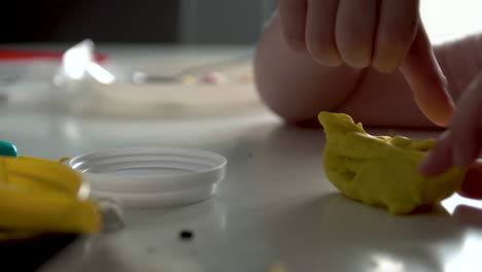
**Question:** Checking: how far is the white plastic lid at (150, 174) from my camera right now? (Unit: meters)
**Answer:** 0.42 meters

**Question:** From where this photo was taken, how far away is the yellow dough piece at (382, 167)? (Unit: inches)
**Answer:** 15 inches

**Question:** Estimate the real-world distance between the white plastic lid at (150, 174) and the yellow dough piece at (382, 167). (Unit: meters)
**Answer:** 0.11 meters

